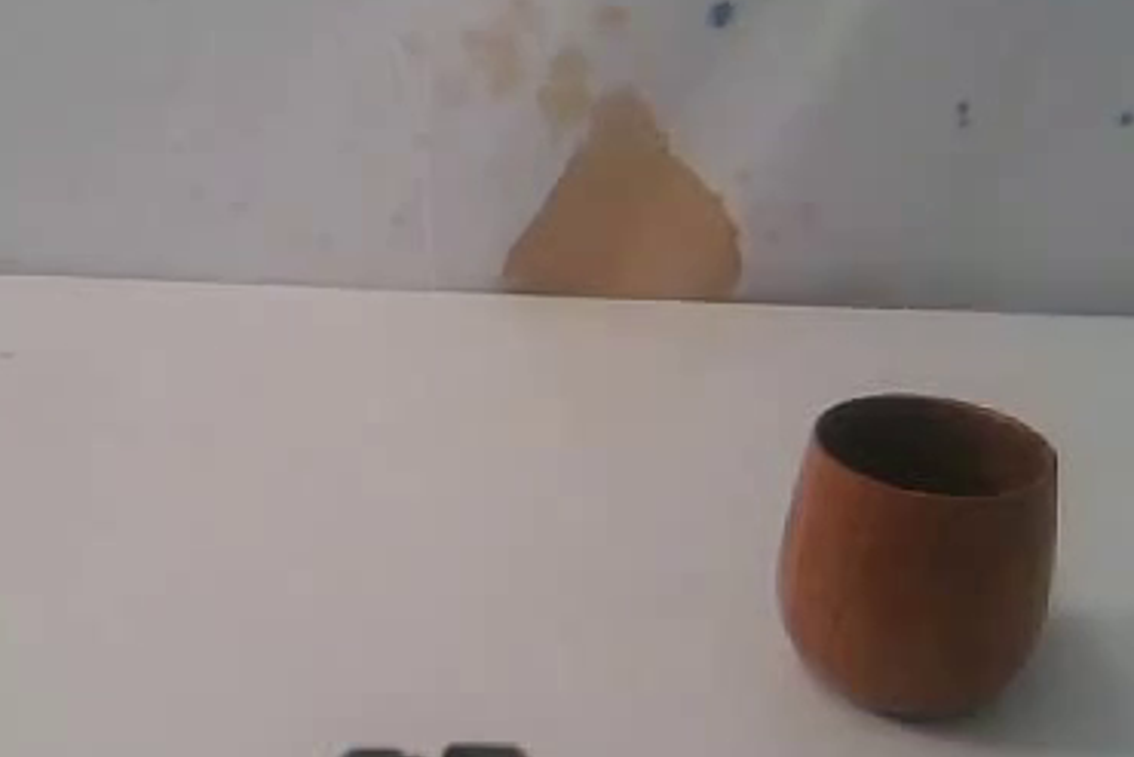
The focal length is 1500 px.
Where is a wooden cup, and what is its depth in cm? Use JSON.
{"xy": [917, 550], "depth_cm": 40.9}
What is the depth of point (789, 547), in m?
0.45
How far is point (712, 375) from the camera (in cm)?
66.5
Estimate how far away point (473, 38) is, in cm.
69.1
